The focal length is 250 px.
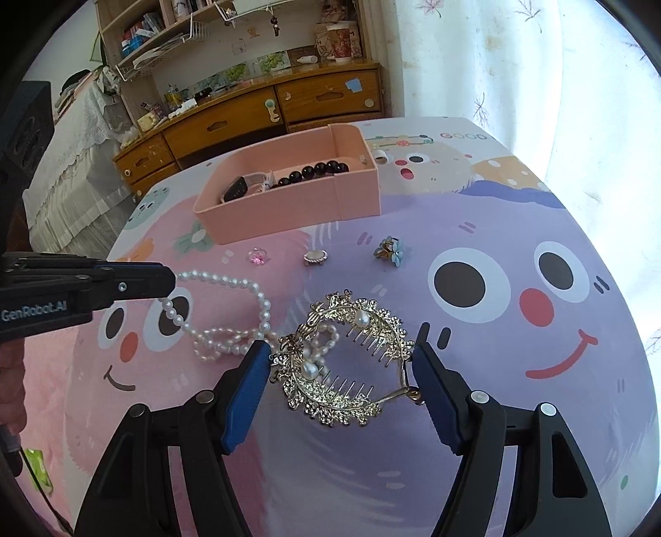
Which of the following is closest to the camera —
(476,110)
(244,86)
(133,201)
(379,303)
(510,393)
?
(510,393)

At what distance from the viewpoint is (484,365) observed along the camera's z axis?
13.8cm

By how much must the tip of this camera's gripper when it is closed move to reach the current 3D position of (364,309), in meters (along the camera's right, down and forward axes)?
(0.012, -0.023, 0.012)

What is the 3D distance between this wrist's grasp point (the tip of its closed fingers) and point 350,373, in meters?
0.030

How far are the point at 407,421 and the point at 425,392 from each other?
5.1 cm

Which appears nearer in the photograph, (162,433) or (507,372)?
(162,433)

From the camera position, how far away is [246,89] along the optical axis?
2.042ft

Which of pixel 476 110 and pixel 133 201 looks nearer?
pixel 476 110

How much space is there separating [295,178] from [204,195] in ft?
0.344

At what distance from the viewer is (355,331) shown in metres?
0.140

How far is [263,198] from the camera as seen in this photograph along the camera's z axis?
0.203 m

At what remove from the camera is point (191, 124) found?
2.262 ft

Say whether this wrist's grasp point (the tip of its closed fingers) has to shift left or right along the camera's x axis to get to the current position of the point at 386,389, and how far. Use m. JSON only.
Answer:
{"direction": "right", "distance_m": 0.026}

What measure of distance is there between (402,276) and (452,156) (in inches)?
8.35

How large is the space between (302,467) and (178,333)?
15.3cm

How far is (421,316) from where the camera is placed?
0.166m

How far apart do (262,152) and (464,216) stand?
0.824ft

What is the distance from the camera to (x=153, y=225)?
309 millimetres

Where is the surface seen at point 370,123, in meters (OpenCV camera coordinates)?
(0.051, -0.278, 0.374)

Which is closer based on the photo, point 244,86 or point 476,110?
point 476,110

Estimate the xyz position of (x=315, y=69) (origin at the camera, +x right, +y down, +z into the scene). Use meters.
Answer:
(-0.084, -0.698, 0.603)

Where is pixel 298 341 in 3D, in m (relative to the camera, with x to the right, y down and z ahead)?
(-0.021, 0.029, 0.123)

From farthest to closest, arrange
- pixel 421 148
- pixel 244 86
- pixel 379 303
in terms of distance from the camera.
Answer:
pixel 244 86 > pixel 421 148 > pixel 379 303

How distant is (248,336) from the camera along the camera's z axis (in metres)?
0.176

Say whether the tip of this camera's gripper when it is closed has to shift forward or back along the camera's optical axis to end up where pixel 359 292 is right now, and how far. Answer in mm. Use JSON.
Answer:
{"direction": "forward", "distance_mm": 55}

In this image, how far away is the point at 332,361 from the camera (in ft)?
0.517

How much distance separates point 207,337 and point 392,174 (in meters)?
0.250
